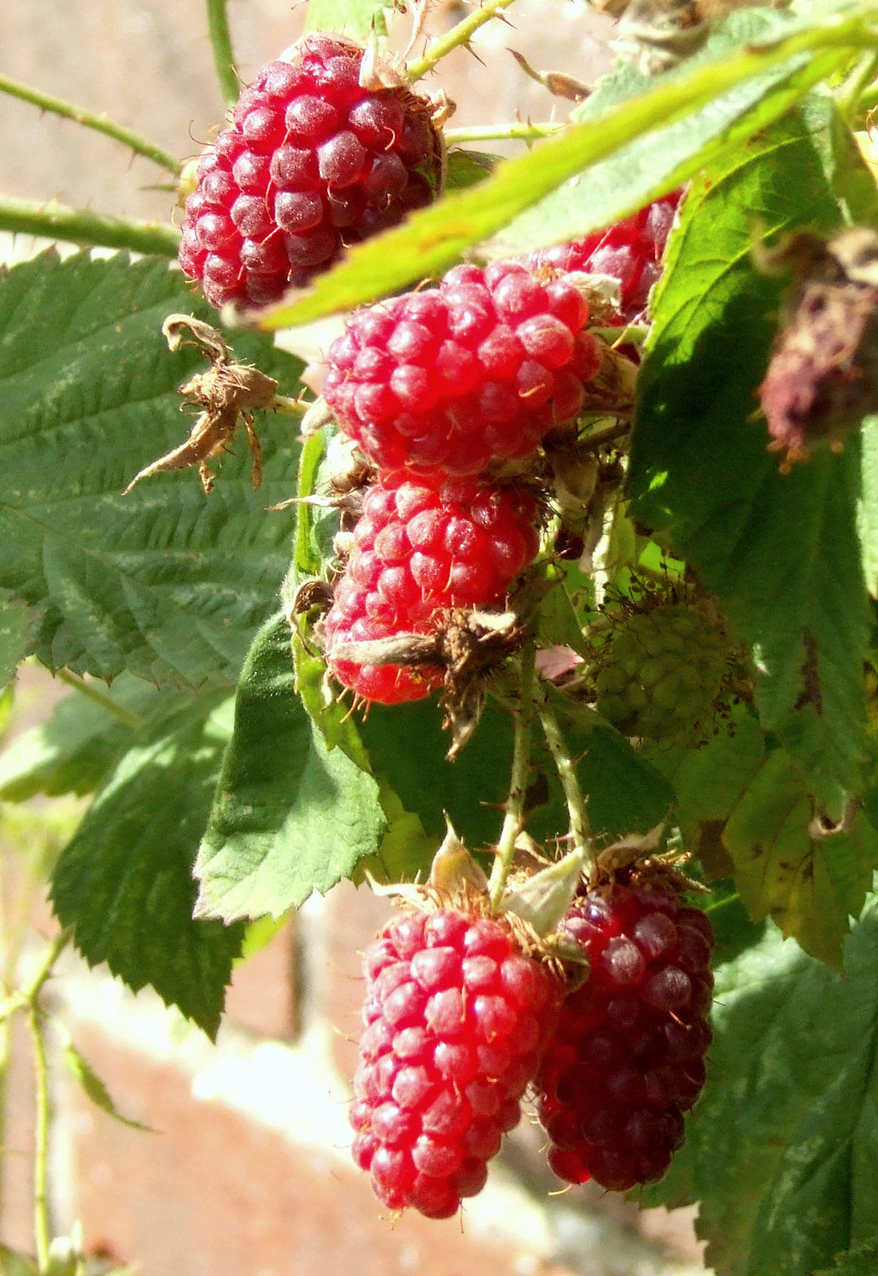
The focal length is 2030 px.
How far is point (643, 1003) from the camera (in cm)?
20.2
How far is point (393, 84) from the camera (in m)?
0.21
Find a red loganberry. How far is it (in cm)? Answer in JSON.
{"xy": [444, 1054], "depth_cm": 19.1}
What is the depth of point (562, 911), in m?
0.20
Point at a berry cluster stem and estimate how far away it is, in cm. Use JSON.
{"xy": [516, 781], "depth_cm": 19.8}
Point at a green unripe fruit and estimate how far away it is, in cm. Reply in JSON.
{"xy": [662, 674], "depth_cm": 20.4}
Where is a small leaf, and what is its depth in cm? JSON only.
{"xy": [282, 799], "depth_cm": 22.6}
